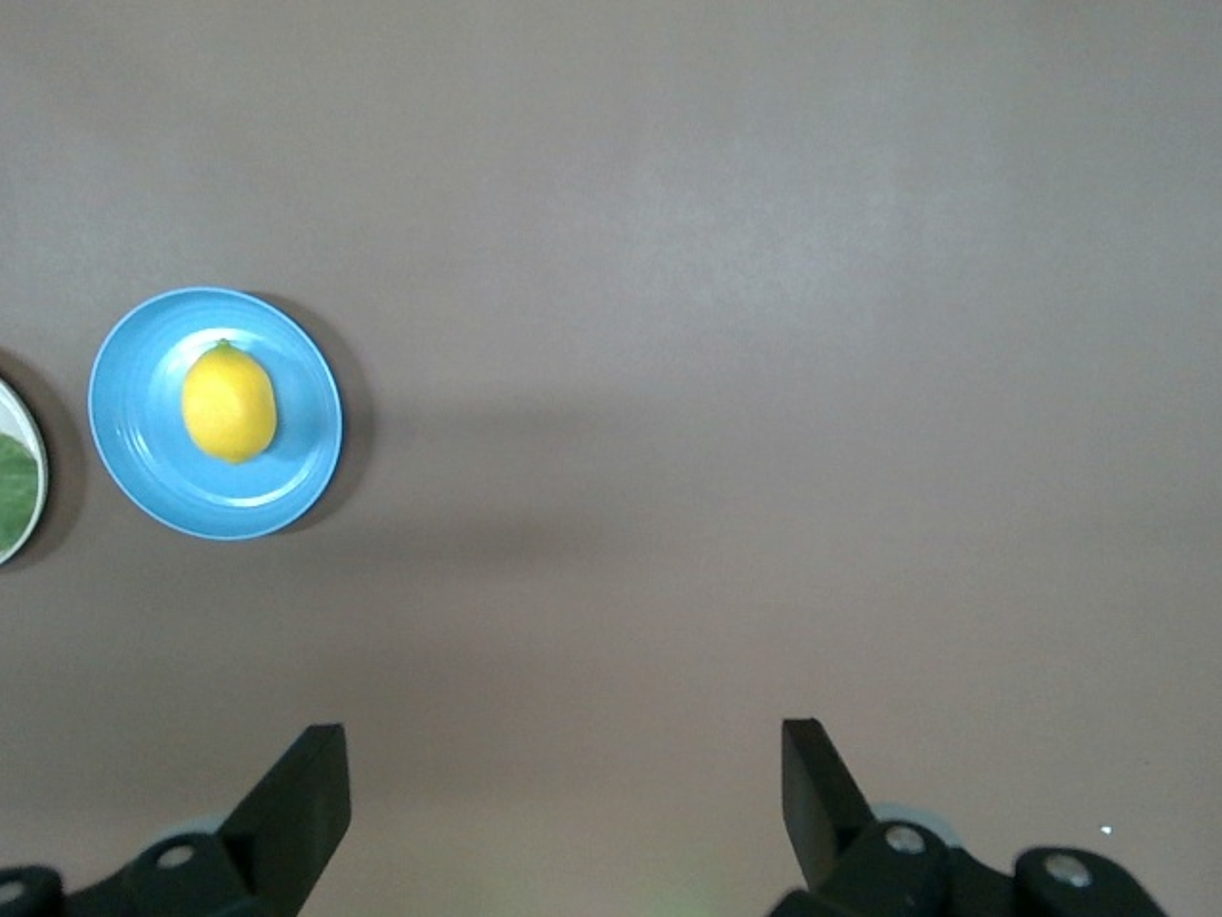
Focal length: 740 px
1. I need the width of the lemon at column 228, row 400.
[A] 4.5 centimetres [B] 7.7 centimetres
[B] 7.7 centimetres
2. Camera-to-lemon at column 228, row 400 range?
[A] 24.9 centimetres [B] 53.0 centimetres [C] 112.7 centimetres
[B] 53.0 centimetres
3. Let me check the distance from the lemon at column 228, row 400 to the blue plate at column 289, row 488.
[A] 9.3 centimetres [B] 4.4 centimetres
[A] 9.3 centimetres
